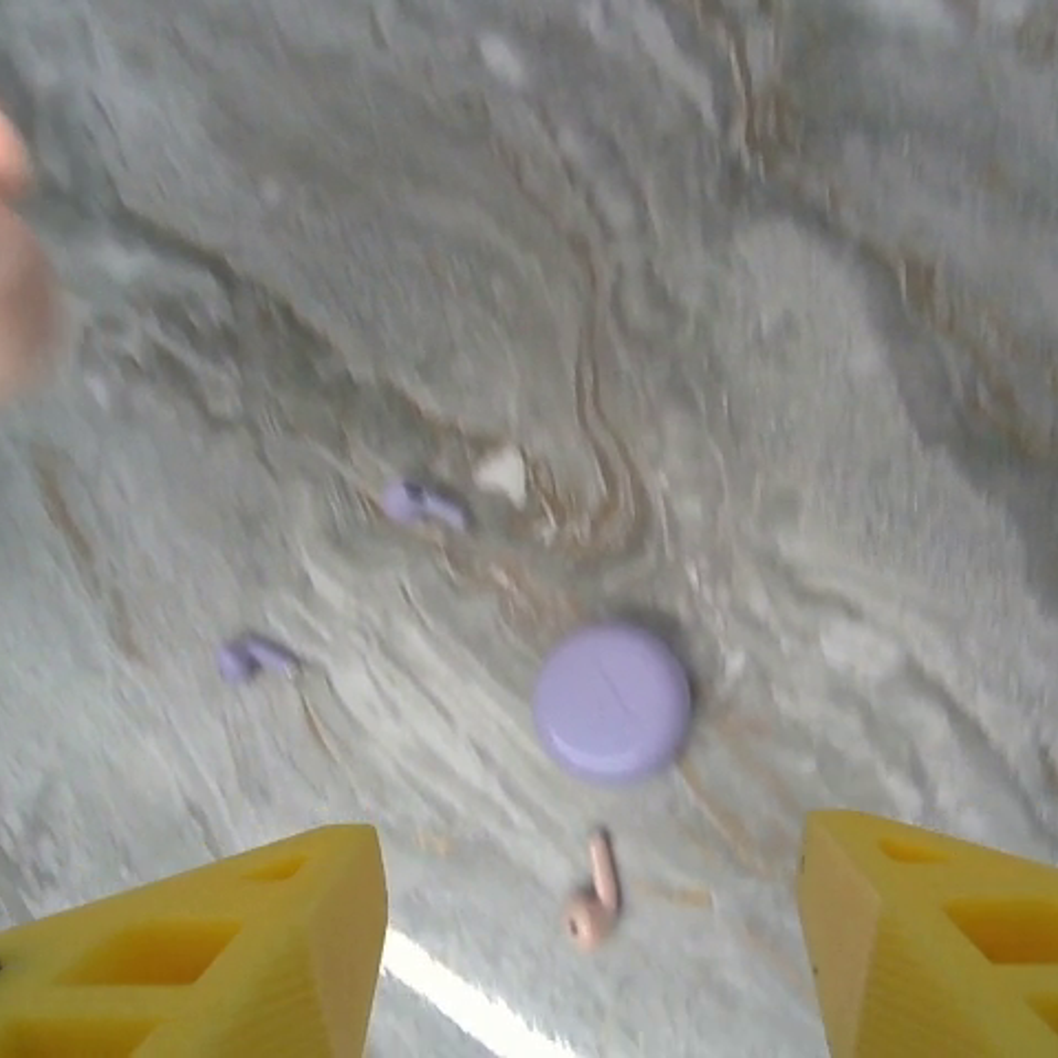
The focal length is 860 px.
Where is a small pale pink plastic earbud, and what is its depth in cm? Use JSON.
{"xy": [594, 909], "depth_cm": 26.1}
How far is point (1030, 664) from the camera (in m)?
0.243
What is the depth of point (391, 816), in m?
0.290
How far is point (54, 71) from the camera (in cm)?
43.7
